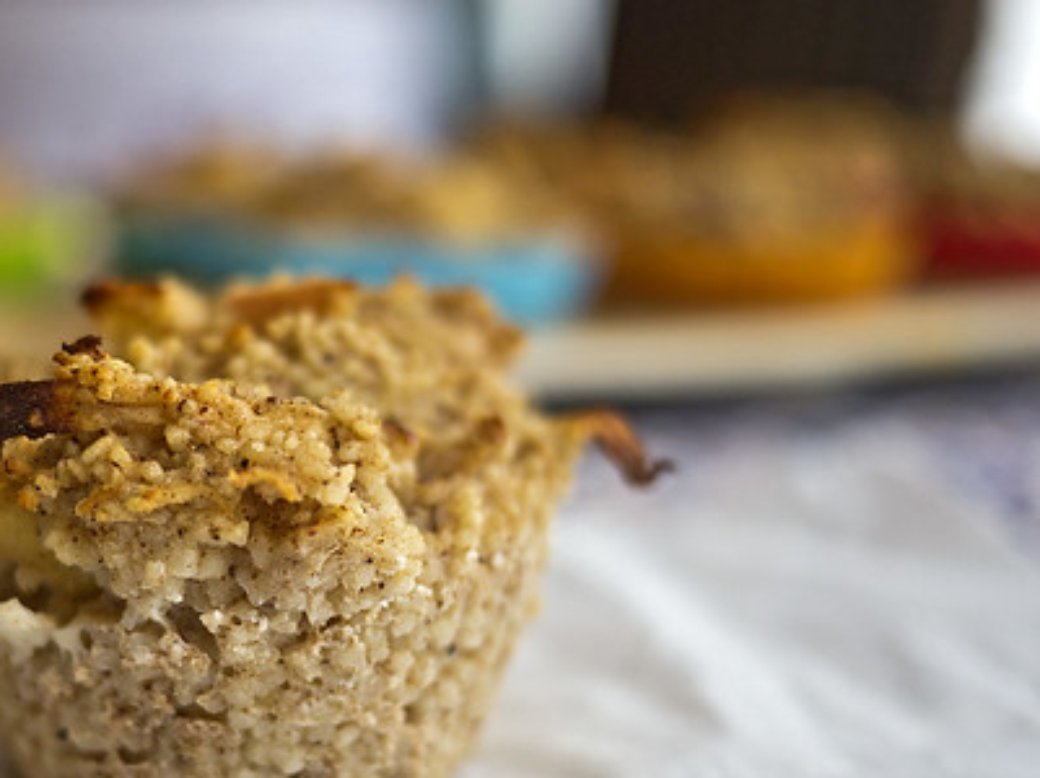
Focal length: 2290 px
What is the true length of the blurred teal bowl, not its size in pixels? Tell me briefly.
Best guess, 8.3 cm.

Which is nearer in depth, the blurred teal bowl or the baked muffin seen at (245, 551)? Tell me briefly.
It's the baked muffin.

